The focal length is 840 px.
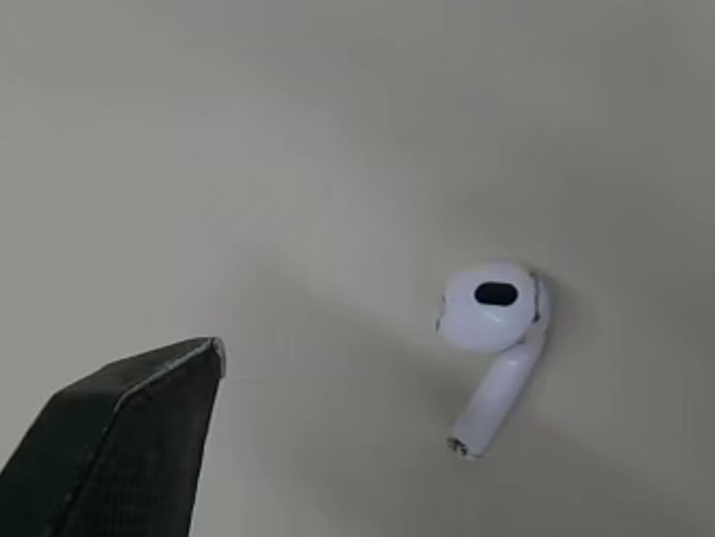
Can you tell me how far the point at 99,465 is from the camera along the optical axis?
0.228ft

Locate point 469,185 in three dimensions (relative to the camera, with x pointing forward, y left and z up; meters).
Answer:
(0.138, -0.019, 0.014)

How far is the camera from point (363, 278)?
14.0 cm

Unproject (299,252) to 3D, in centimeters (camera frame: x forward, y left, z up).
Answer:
(14.2, 0.9, 0.3)

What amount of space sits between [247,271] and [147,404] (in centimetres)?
6.2

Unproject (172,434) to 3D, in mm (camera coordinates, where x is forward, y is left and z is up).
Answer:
(88, 19, -17)

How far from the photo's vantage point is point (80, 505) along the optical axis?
0.216ft

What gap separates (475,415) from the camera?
0.133m

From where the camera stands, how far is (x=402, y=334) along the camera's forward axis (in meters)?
0.139

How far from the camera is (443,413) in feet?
0.452

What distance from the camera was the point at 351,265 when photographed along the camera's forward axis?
0.141 meters

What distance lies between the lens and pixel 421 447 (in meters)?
0.138

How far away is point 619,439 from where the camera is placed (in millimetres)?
134

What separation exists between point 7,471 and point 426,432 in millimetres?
80
